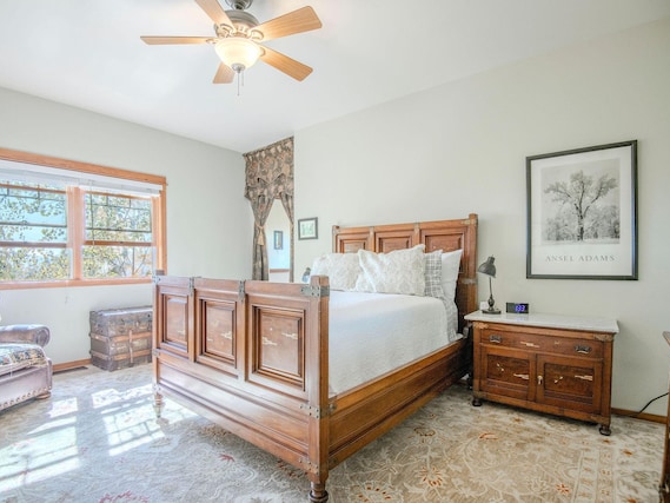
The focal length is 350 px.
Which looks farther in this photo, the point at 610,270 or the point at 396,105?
the point at 396,105

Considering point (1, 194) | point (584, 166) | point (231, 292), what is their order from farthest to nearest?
point (1, 194) > point (584, 166) > point (231, 292)

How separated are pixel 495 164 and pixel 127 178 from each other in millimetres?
4230

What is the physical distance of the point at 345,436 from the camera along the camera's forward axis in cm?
182

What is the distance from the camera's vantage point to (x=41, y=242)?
3.75 metres

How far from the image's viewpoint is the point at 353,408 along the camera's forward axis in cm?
187

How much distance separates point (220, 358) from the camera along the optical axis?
2139mm

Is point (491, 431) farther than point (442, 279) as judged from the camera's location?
No

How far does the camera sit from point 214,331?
220 centimetres

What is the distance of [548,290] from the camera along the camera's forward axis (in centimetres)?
309

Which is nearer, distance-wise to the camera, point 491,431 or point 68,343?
point 491,431

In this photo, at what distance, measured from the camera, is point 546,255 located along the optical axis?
10.1ft

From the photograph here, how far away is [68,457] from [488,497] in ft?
7.78

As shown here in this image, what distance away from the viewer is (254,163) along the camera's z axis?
18.5 ft

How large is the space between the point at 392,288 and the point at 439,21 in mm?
2080

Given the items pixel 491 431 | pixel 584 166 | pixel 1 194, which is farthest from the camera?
pixel 1 194

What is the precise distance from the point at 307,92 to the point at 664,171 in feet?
10.0

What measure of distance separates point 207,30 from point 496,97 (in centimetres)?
256

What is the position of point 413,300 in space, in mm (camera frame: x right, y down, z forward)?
(616, 391, 2817)

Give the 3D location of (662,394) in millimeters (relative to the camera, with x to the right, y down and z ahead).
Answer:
(2371, 1037, 2680)

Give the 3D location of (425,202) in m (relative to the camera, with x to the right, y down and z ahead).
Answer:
(0.94, -0.52, 3.74)

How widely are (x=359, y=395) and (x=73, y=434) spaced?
2024 millimetres

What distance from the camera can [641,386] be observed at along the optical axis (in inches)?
108
